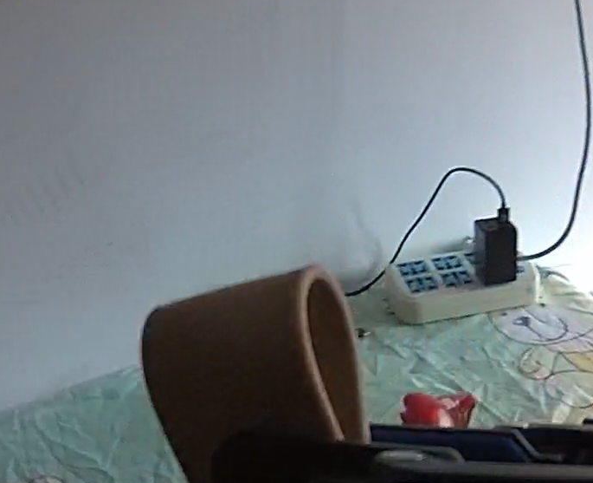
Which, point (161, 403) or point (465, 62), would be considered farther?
point (465, 62)

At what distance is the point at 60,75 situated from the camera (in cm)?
57.5

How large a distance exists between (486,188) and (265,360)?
757 millimetres

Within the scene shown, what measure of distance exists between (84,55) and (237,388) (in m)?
0.535

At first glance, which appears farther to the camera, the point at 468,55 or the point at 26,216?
the point at 468,55

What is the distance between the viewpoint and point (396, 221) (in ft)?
2.584

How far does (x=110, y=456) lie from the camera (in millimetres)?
560

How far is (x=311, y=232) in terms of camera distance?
74.4cm

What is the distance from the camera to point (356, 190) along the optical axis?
75.0 centimetres

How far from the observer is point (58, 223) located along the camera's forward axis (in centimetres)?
61.8

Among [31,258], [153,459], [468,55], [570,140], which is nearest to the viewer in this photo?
[153,459]

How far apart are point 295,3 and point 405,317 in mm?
361

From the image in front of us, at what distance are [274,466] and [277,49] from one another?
1.969 feet

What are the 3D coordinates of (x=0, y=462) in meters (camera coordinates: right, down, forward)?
(-0.298, 0.208, 0.565)

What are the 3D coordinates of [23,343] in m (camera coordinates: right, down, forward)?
(-0.291, 0.100, 0.637)

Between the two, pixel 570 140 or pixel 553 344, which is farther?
pixel 570 140

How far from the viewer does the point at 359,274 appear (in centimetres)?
78.8

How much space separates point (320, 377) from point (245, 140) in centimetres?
57.3

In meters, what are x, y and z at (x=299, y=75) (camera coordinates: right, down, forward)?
(0.003, -0.178, 0.677)

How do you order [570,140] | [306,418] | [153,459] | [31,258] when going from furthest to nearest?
[570,140]
[31,258]
[153,459]
[306,418]

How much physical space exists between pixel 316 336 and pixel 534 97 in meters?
0.781

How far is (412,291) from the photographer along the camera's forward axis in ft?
2.293

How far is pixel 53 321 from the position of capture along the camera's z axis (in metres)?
0.644
